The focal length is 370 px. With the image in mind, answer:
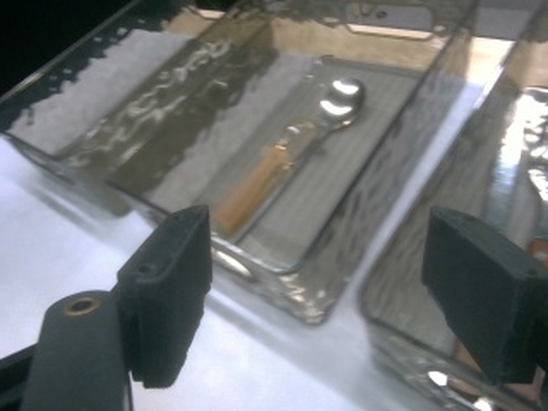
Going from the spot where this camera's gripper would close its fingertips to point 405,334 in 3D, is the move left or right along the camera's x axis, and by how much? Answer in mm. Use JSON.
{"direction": "right", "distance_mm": 37}

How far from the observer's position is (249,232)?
28.0 cm

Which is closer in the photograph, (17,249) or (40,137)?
(17,249)

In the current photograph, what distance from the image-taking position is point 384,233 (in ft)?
0.827

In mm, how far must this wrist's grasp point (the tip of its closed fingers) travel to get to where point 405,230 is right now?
78

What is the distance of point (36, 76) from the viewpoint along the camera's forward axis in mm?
368

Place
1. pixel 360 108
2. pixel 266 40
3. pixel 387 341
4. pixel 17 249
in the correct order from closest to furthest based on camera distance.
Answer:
pixel 387 341, pixel 360 108, pixel 17 249, pixel 266 40

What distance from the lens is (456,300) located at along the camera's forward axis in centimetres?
8.4

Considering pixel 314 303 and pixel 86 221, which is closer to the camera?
pixel 314 303

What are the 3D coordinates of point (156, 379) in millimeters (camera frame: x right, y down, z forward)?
(-22, 32, 70)

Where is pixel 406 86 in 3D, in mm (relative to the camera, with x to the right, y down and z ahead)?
(121, -108, 334)

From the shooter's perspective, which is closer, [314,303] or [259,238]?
[314,303]

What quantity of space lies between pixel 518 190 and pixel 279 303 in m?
0.175

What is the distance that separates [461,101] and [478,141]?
91 millimetres

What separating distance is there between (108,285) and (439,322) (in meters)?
0.233

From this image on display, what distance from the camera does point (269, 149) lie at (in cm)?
30.3

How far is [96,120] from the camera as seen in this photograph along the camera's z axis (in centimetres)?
43.4

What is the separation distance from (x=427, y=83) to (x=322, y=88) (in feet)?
0.478

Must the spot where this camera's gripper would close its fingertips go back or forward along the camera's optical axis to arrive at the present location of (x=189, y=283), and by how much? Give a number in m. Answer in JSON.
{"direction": "back", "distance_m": 0.033}

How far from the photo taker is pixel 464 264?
8.0 centimetres

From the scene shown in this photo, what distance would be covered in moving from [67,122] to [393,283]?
38.3 cm

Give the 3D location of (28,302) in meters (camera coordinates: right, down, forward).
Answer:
(-0.194, 0.077, 0.298)

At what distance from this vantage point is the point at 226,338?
0.779 feet

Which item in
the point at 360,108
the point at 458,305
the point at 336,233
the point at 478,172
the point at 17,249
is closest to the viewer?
the point at 458,305

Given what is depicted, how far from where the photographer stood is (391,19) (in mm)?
327

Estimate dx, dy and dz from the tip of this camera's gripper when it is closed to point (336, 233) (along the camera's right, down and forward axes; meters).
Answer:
(0.020, 0.008, 0.079)

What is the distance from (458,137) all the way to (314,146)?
0.465 feet
